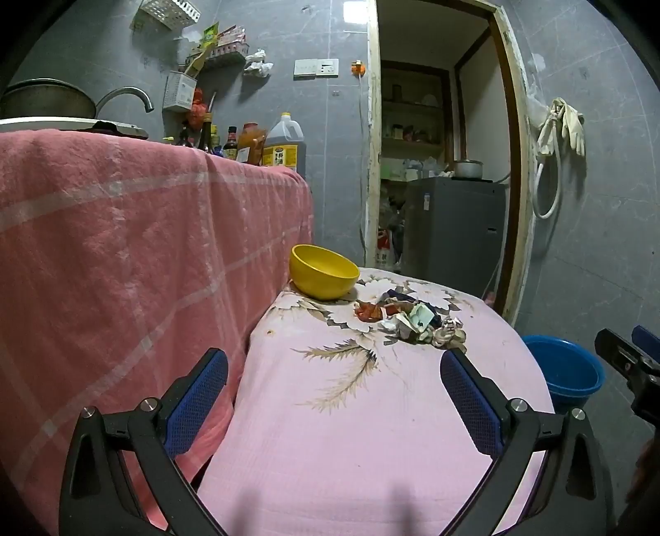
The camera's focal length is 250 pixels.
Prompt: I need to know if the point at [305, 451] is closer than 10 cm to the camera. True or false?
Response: false

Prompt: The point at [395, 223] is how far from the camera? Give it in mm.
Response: It's about 1836 mm away.

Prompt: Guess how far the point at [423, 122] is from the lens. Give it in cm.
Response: 185.6 cm.

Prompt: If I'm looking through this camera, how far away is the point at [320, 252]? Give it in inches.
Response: Close to 21.5 in.

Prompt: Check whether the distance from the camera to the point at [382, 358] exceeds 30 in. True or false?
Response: false

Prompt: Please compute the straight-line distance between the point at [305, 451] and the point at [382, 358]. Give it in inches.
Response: Looks like 6.5 in.

